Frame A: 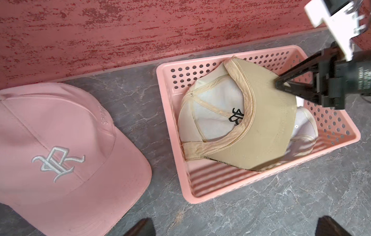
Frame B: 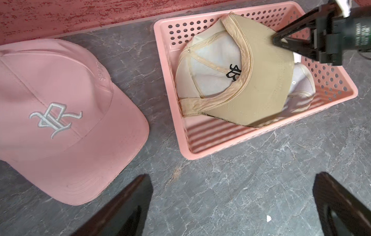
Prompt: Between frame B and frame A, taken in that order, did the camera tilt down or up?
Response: up

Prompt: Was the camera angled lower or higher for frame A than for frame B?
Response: higher

